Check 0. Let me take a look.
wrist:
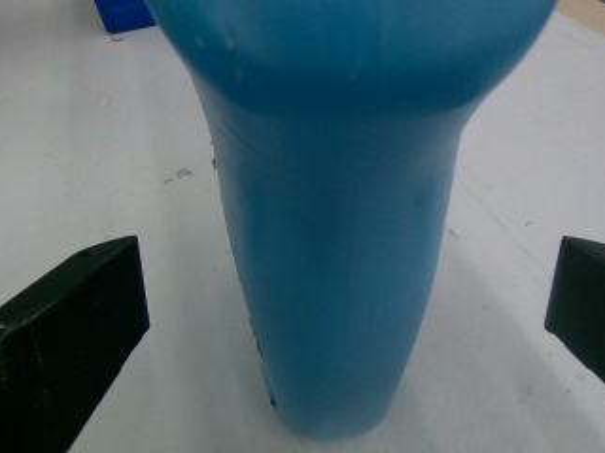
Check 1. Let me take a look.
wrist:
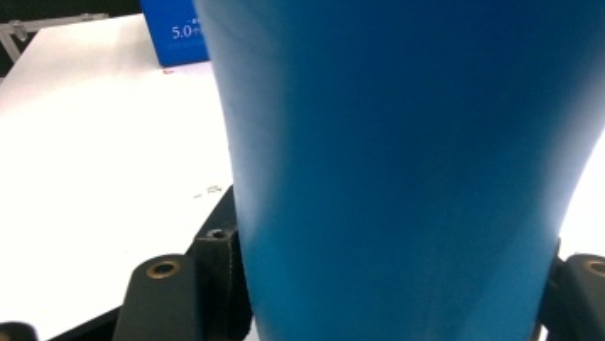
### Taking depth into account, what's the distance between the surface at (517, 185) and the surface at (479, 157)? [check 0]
3 centimetres

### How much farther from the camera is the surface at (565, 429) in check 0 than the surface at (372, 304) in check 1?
9 centimetres

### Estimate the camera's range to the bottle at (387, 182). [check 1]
5 centimetres

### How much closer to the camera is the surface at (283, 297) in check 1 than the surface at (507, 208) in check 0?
15 centimetres

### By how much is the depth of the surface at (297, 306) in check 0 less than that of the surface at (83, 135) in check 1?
19 centimetres

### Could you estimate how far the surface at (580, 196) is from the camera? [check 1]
19 centimetres

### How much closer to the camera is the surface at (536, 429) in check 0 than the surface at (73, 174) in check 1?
9 centimetres

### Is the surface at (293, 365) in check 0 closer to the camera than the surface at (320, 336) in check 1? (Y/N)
N

